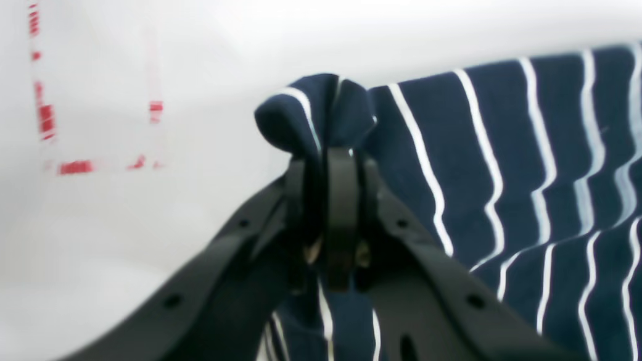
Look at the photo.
point <186, 187> distance to camera (inches)	9
point <437, 28> distance from viewpoint (inches)	8
depth reading for point <440, 137> (inches)	7
spatial distance point <221, 44> to point <186, 187> (inches)	4
distance camera to point <221, 44> (inches)	9
distance from camera to point <340, 344> (inches)	7
camera range to point <402, 78> (inches)	8
camera depth of point <167, 182> (inches)	9
